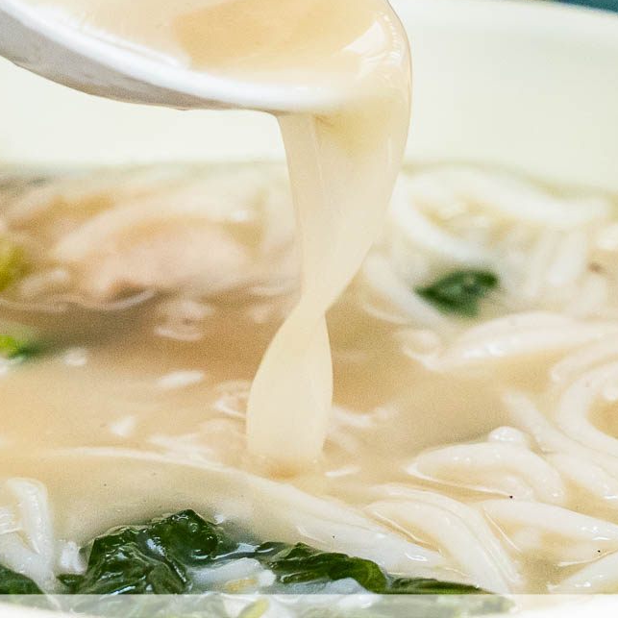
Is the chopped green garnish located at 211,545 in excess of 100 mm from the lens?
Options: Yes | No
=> Yes
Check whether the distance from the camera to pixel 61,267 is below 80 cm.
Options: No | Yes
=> Yes
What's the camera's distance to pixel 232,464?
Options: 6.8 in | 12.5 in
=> 12.5 in
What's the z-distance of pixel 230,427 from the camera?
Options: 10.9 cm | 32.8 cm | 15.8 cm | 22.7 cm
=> 32.8 cm
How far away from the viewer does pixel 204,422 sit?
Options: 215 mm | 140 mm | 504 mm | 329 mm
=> 329 mm
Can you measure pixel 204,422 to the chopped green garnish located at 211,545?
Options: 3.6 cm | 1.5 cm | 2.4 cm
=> 3.6 cm
